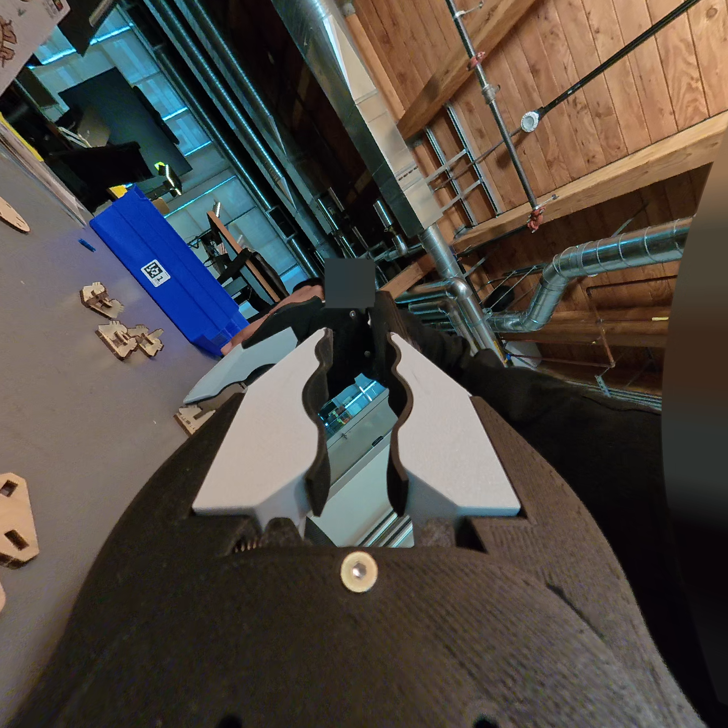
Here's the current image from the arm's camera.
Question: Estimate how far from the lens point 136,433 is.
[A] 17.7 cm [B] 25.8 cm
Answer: [A] 17.7 cm

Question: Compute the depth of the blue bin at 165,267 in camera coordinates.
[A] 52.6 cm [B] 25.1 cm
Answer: [A] 52.6 cm

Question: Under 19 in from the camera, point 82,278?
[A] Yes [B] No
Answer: [A] Yes

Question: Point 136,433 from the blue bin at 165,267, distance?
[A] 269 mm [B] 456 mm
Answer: [B] 456 mm

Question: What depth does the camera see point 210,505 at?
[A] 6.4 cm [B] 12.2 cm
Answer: [A] 6.4 cm

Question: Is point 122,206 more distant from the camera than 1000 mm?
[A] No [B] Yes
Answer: [A] No

